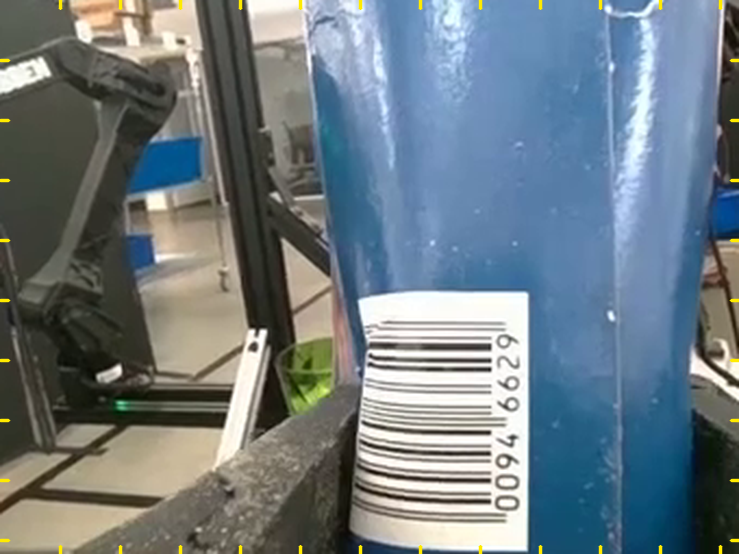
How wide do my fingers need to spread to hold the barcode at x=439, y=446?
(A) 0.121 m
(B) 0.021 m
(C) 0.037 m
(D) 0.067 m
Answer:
B
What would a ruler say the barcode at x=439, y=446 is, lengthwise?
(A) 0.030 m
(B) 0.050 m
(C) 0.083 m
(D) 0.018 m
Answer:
A
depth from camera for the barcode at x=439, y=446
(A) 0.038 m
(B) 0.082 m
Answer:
B
